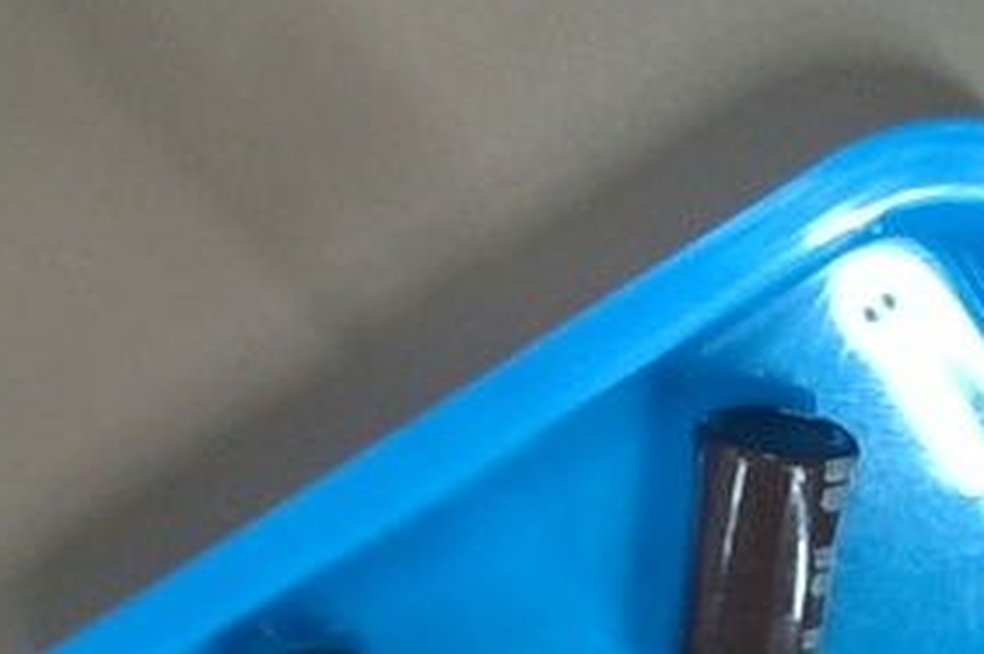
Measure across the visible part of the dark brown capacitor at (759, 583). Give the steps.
True size ≈ 2.4 cm
Opposite edges: (691, 575), (827, 591)
Apparent size = √((827 − 691)² + (591 − 575)²) = 137 px
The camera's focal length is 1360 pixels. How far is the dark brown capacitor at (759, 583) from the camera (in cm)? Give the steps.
Distance = focal length × true size / apparent size = 1360 × 2.4 / 137 = 23.8 cm
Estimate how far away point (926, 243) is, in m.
0.247
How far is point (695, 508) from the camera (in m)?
0.254
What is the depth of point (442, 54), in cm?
25.1
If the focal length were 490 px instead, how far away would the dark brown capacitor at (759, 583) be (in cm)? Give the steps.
Distance = focal length × true size / apparent size = 490 × 2.4 / 137 = 8.6 cm
